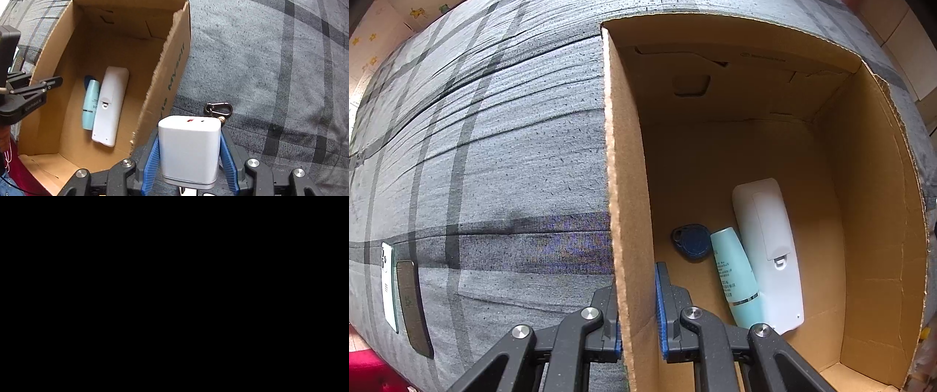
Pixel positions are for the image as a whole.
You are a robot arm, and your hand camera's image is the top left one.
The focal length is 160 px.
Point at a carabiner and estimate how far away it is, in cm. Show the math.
Position in the image: (219, 109)
Edge pixels: (206, 103), (230, 116)
Size in pixels = √((230 − 206)² + (116 − 103)²) = 27 px
Actual size ≈ 4.3 cm
Depth = focal length × actual size / size in pixels = 160 × 4.3 / 27 = 25.5 cm
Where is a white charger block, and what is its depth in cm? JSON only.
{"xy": [189, 150], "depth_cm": 10.1}
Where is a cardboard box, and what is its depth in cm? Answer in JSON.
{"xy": [167, 65], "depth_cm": 16.5}
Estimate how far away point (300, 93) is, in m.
0.24
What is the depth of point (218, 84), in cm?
25.8
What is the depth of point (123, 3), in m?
0.19
